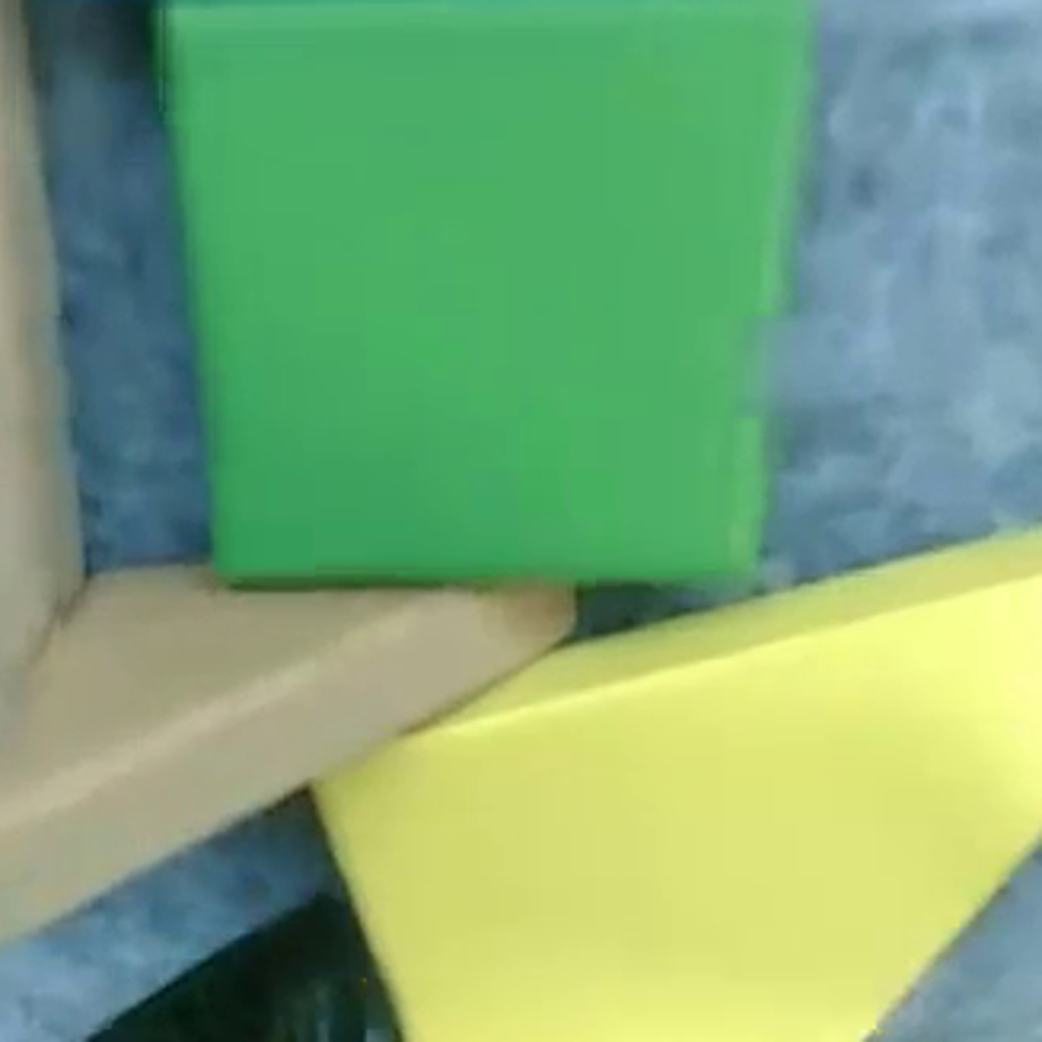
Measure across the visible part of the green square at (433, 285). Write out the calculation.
Real size ≈ 3.5 cm
Endpoints: (193, 292), (785, 276)
Size in the image = √((785 − 193)² + (292 − 276)²) = 592 px
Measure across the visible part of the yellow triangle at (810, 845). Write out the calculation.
Real size ≈ 3.4 cm
Endpoints: (582, 647), (935, 954)
Size in the image = √((935 − 582)² + (954 − 647)²) = 468 px
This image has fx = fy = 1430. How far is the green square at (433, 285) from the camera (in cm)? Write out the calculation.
Depth = focal length × real size ÷ size in the image = 1430 × 3.5 ÷ 592 = 8.5 cm
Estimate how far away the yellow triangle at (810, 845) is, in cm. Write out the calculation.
Depth = focal length × real size ÷ size in the image = 1430 × 3.4 ÷ 468 = 10.4 cm
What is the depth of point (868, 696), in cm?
9.4
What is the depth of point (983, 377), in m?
0.096
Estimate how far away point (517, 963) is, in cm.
10.4
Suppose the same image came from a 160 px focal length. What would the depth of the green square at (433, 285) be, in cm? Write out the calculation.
Depth = focal length × real size ÷ size in the image = 160 × 3.5 ÷ 592 = 0.9 cm
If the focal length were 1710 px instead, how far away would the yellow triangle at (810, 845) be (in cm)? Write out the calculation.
Depth = focal length × real size ÷ size in the image = 1710 × 3.4 ÷ 468 = 12.4 cm
